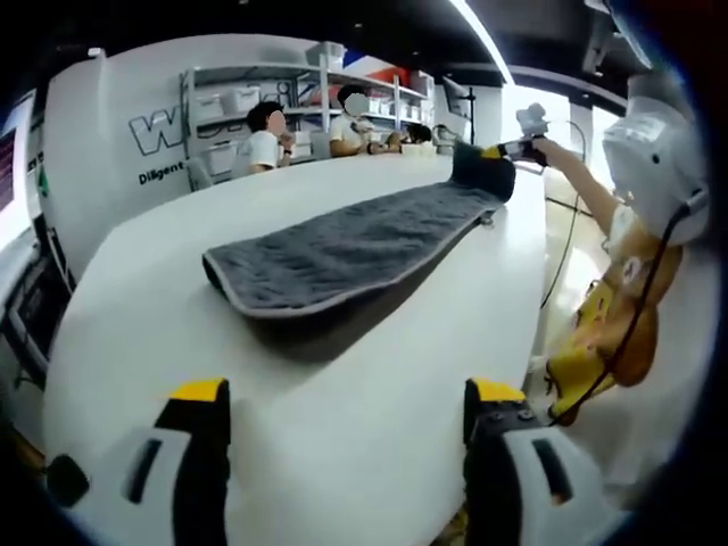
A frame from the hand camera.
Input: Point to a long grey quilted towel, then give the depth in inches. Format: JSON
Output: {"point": [347, 245], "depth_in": 9.2}
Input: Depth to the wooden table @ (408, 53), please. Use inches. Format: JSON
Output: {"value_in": null}
